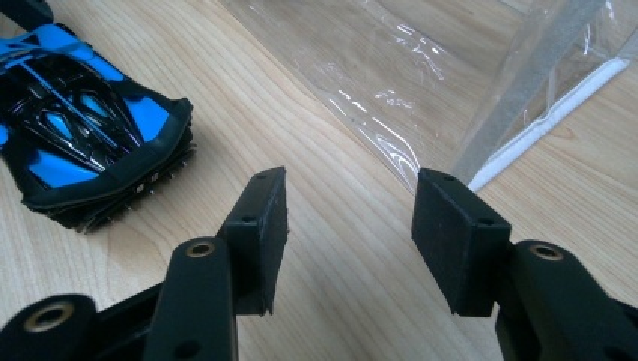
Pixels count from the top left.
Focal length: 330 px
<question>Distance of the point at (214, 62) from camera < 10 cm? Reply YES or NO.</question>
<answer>NO</answer>
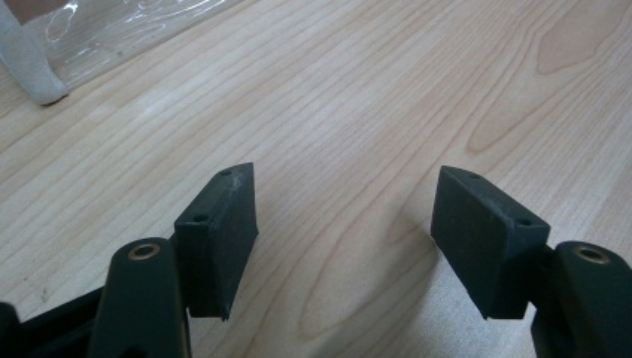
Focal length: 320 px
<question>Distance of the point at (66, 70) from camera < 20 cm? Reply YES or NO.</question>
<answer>YES</answer>
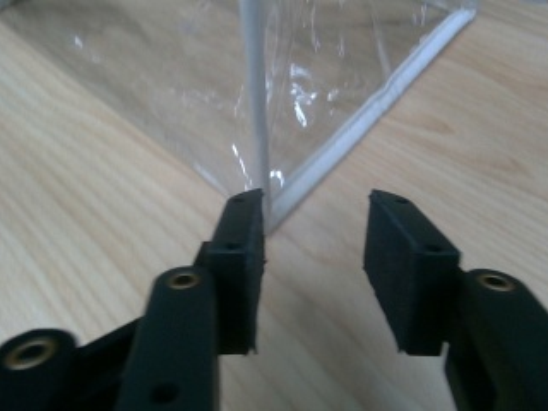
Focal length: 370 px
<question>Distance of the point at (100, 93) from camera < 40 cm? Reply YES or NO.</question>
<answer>YES</answer>
